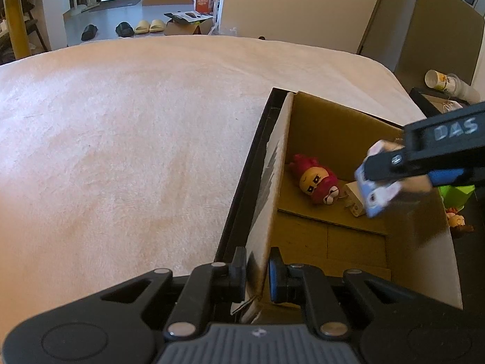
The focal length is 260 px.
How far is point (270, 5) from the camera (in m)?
1.176
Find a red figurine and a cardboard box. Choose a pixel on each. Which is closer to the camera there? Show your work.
Red figurine: at (317, 180), depth ≈ 24.6 cm
Cardboard box: at (406, 248), depth ≈ 21.5 cm
Depths: 21.5 < 24.6
Closer: cardboard box
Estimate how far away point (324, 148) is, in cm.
26.9
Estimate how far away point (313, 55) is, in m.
0.521
